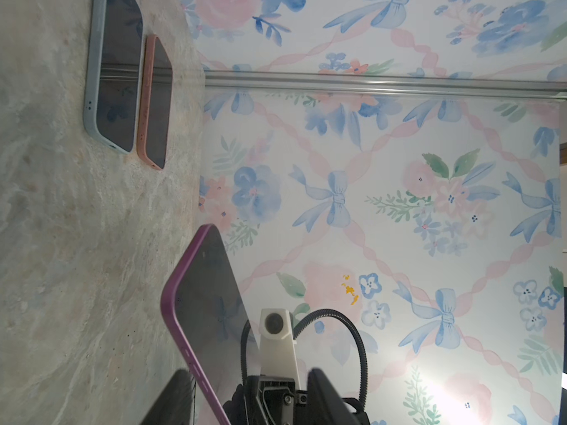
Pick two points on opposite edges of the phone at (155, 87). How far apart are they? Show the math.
True span ≈ 15.3 cm
Opposite edges: (149, 164), (160, 41)
Span in the image = √((160 - 149)² + (164 - 41)²) = 123 px
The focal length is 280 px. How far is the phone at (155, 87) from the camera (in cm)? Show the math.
Distance = focal length · true span / span in the image = 280 · 15.3 / 123 = 34.8 cm
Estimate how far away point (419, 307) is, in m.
0.724
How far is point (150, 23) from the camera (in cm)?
36.1
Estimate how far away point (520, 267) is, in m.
0.715
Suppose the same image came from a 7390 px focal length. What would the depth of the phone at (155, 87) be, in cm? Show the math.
Distance = focal length · true span / span in the image = 7390 · 15.3 / 123 = 919.2 cm
